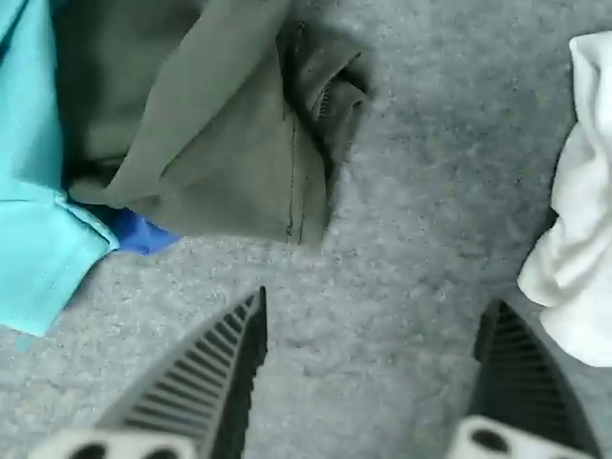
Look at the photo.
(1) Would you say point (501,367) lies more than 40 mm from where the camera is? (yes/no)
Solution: yes
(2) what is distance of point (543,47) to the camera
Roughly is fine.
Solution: 188 mm
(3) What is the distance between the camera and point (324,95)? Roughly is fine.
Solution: 184 mm
